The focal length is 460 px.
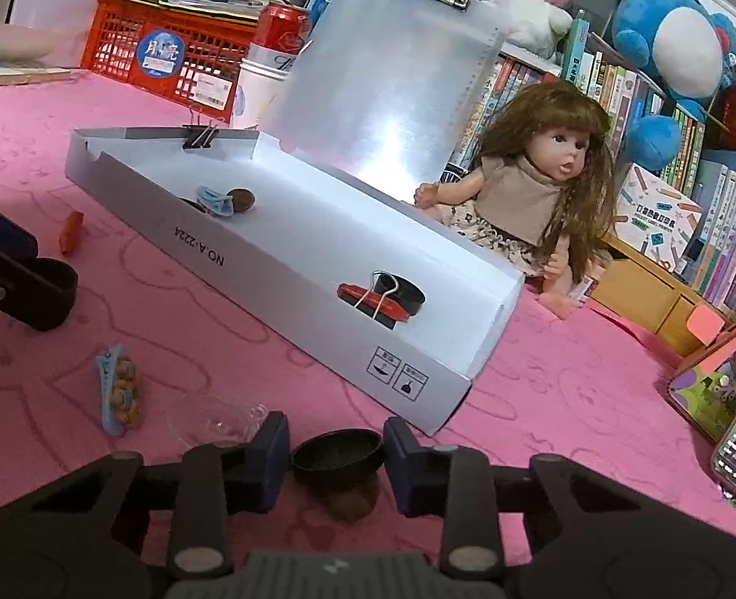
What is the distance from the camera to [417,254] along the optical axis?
0.41 meters

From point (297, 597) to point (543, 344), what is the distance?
361 millimetres

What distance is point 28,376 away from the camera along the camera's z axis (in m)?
0.14

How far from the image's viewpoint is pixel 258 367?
204 mm

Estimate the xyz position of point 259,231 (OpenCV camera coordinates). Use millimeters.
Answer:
(-75, -48, 321)

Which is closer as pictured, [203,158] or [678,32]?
[203,158]

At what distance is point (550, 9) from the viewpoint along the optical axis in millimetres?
540

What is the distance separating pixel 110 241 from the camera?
0.776 ft

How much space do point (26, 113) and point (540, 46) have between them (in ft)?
2.05

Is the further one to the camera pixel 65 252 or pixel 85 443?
pixel 65 252

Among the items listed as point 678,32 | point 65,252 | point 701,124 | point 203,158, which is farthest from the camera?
point 701,124

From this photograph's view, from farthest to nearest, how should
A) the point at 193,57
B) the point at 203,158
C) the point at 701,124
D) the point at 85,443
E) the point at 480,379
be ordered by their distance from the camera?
the point at 193,57
the point at 701,124
the point at 203,158
the point at 480,379
the point at 85,443

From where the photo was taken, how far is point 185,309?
21.5 centimetres

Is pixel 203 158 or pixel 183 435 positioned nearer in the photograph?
pixel 183 435

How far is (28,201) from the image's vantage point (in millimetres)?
232

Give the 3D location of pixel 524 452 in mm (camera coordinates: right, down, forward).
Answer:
(84, 81, 233)

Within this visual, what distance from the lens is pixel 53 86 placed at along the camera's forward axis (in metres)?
0.48

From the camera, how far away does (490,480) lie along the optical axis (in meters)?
0.08

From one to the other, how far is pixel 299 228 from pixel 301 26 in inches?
12.35

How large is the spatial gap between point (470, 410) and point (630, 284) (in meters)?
0.41

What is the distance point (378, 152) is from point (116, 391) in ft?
1.49

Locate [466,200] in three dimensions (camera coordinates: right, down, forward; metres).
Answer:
(0.115, -0.115, 0.532)

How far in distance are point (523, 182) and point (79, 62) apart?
759mm
